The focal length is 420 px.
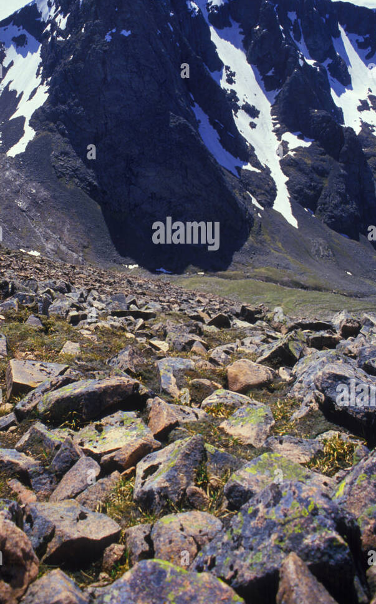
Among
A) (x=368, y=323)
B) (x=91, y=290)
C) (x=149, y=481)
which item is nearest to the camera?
(x=149, y=481)

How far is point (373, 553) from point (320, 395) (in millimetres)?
4444

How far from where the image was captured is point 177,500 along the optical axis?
6.42 m

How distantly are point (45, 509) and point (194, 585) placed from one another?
2.40 m

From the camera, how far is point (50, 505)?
604cm

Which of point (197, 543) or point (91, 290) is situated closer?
point (197, 543)

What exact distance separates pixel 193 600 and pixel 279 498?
1432mm

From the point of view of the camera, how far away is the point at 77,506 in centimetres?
617

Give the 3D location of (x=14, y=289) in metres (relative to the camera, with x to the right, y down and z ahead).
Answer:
(-8.01, -0.60, 19.12)

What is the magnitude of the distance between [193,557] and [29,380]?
5854 mm

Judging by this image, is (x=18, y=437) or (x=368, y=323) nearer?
(x=18, y=437)

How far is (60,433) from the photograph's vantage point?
798 centimetres

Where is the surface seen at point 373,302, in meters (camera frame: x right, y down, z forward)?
(30.86, -0.12, 69.81)

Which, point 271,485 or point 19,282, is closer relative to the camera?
point 271,485

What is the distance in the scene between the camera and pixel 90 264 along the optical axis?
243 ft

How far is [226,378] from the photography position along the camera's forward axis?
11.7 m

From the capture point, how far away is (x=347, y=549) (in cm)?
460

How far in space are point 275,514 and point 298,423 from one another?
4187 millimetres

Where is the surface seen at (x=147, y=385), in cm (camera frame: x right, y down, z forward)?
(-102, 208, 1073)

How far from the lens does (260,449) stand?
794 cm

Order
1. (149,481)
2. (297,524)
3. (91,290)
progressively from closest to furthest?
(297,524) < (149,481) < (91,290)

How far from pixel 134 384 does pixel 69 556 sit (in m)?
4.11

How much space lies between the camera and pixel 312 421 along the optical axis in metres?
9.06
